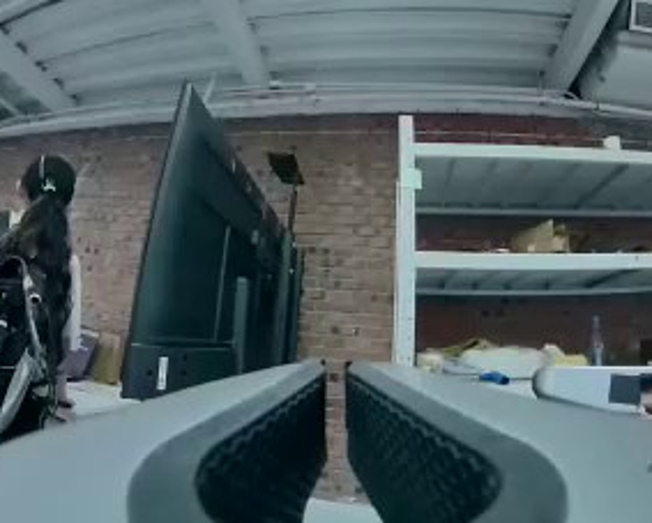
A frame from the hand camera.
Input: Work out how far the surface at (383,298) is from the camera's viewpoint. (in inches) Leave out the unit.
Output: 70.0
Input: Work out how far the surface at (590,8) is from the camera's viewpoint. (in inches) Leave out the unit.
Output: 48.1
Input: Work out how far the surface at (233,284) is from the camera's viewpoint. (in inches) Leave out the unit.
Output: 39.9
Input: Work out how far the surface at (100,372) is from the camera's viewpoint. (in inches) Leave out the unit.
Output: 66.5
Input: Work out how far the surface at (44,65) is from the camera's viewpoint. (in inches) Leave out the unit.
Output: 85.5
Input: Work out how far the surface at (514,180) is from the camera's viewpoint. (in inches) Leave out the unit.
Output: 54.2
